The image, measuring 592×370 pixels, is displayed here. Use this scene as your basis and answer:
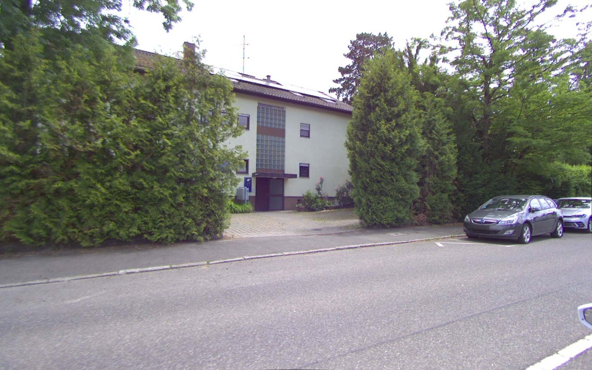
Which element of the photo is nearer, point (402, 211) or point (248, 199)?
point (402, 211)

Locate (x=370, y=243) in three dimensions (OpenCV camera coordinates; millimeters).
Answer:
(2122, 1589, 8960)

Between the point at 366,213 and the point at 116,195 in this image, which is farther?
the point at 366,213

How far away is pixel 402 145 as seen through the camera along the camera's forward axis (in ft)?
38.8

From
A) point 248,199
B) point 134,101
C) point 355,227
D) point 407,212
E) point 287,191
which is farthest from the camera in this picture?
point 287,191

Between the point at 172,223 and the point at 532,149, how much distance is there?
18.2m

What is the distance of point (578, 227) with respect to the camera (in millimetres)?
12355

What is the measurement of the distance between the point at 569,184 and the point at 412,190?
52.0ft

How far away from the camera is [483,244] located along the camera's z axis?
8784mm

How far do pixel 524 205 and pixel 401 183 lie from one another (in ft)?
13.1

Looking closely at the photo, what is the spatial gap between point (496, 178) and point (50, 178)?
1837 cm

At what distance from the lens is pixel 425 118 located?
14.0 m

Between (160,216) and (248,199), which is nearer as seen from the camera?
(160,216)

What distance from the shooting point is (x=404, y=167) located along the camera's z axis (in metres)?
12.6

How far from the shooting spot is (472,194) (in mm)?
14491

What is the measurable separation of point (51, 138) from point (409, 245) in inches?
371

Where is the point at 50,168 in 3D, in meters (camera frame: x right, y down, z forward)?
(-5.72, -0.41, 7.01)

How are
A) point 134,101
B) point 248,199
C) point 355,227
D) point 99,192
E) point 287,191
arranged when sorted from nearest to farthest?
point 99,192 → point 134,101 → point 355,227 → point 248,199 → point 287,191

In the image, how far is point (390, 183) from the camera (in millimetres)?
12143

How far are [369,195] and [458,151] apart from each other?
5.90 metres

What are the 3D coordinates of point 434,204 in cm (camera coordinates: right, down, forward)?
(615, 75, 1366)

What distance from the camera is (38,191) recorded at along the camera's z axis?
7.13 metres

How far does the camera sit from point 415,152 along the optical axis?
12404mm
